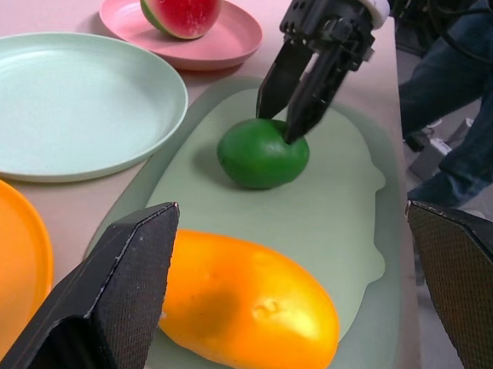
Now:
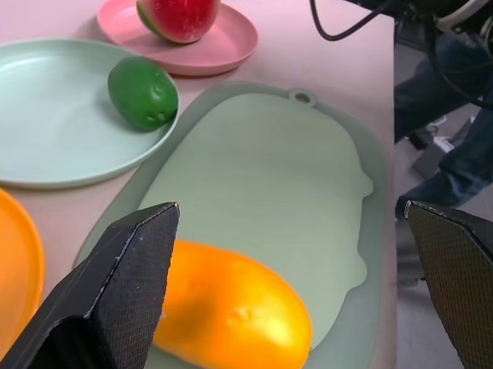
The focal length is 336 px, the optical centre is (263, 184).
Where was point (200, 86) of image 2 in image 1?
[205, 81]
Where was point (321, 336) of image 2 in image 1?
[343, 331]
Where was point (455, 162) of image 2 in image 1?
[454, 163]
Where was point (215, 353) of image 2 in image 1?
[240, 348]
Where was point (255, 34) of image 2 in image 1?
[259, 31]
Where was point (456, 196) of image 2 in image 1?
[456, 197]
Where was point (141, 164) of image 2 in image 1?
[149, 157]
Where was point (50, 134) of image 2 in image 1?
[54, 128]
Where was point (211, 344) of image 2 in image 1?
[236, 339]
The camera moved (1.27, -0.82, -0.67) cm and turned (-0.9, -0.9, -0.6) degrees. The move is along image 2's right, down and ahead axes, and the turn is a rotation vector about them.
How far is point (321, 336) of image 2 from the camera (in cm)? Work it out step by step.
Match in image 1: (343, 331)
Lens distortion: small
With the camera's turn undone = (343, 331) rotated by (0.9, 0.9, 0.6) degrees = (347, 326)
Parallax in x = 347 − 321 = 26 px
Pixels from centre = 347 − 263 = 84 px
Depth = (focal length × move right − pixels from centre × move ahead) ÷ parallax = (336 × 1.27 − 84 × (-0.67)) ÷ 26 = (426.72 − (-56.28)) ÷ 26 = 483 ÷ 26 = 18.6 cm
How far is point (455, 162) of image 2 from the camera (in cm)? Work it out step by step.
Match in image 1: (454, 163)
Lens distortion: small
With the camera's turn undone = (454, 163) rotated by (0.9, 0.9, 0.6) degrees = (461, 160)
Parallax in x = 461 − 455 = 6 px, too small to triangulate
Estimated depth ≈ 99.4 cm
